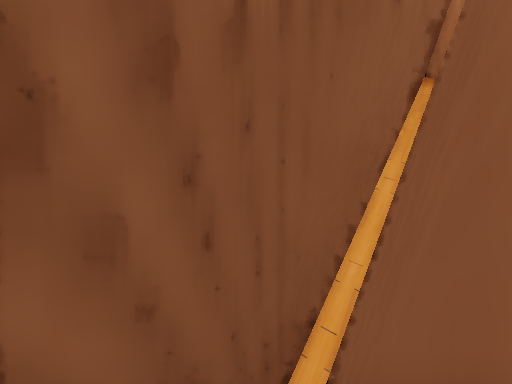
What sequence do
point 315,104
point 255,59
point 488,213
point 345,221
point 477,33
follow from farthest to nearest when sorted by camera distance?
point 345,221
point 315,104
point 477,33
point 255,59
point 488,213

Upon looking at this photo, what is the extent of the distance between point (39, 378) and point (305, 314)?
2.144ft

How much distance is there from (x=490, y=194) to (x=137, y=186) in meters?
0.106

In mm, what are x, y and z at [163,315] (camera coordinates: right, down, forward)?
(-51, 69, 152)

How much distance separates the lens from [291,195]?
0.915ft

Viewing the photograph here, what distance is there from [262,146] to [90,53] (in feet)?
0.402

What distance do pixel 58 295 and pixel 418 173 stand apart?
25.1 cm

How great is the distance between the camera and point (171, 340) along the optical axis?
0.550 ft

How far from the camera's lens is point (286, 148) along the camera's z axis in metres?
0.228

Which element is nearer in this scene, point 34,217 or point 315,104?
point 34,217

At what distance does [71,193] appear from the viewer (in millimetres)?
87

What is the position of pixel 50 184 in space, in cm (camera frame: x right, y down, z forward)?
(-6.0, -0.2, 8.0)

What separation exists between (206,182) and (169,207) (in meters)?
0.026

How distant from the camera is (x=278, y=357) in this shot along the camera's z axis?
0.532m

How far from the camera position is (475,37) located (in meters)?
0.173

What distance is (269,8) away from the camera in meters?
0.145

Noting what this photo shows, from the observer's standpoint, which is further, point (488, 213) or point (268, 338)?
point (268, 338)

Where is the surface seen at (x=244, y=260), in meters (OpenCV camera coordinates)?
(-0.010, 0.057, 0.227)

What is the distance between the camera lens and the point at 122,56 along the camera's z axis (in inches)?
3.41

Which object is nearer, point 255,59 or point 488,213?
point 488,213

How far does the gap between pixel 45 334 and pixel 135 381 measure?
77 mm

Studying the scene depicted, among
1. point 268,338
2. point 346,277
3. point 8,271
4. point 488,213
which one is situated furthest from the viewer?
point 346,277

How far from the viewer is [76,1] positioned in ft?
0.235
